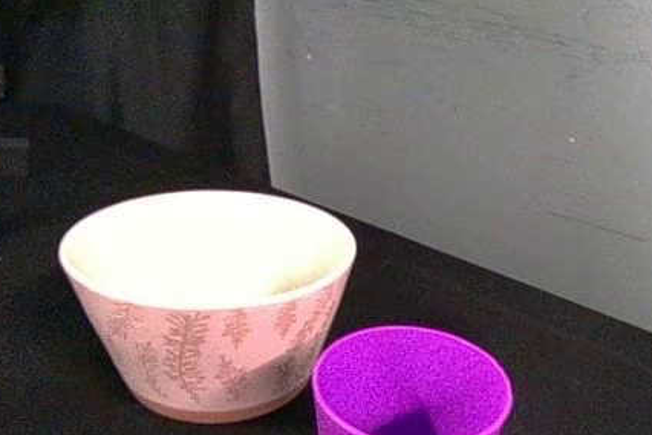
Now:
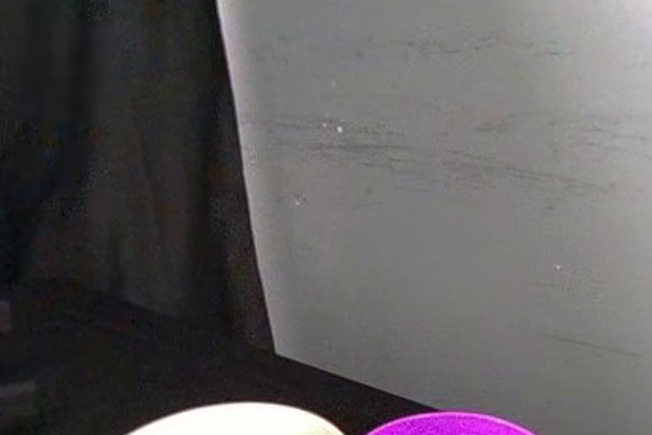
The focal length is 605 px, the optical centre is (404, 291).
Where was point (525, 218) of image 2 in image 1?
[546, 85]
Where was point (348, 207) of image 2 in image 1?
[361, 63]
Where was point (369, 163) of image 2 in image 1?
[388, 14]
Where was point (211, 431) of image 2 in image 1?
[210, 213]
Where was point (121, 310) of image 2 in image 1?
[119, 137]
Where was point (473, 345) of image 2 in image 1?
[475, 218]
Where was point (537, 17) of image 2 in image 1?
out of view
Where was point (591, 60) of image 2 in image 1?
out of view
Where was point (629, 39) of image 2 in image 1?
out of view
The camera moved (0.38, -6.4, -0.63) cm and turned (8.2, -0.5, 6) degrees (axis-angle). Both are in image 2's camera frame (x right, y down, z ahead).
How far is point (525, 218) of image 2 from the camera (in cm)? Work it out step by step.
Match in image 1: (546, 85)
Lens distortion: small
With the camera's turn undone = (546, 85) rotated by (-8.2, 0.5, -6) degrees = (529, 164)
Disparity in y = 164 - 218 = -54 px
Pixels from centre = 164 - 291 = -127 px
Depth = (focal length · move down - pixels from centre · move ahead) / disparity = (605 · (-6.4) - (-127) · (-0.63)) / (-54) = (-3872 - 80.01) / (-54) = -3952.01 / (-54) = 73.2 cm
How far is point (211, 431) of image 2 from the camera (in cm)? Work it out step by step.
Match in image 1: (210, 213)
Lens distortion: small
With the camera's turn undone = (210, 213) rotated by (-8.2, 0.5, -6) degrees = (214, 320)
Disparity in y = 320 - 431 = -111 px
Pixels from centre = 320 - 291 = 29 px
Depth = (focal length · move down - pixels from centre · move ahead) / disparity = (605 · (-6.4) - 29 · (-0.63)) / (-111) = (-3872 - (-18.27)) / (-111) = -3853.73 / (-111) = 34.7 cm
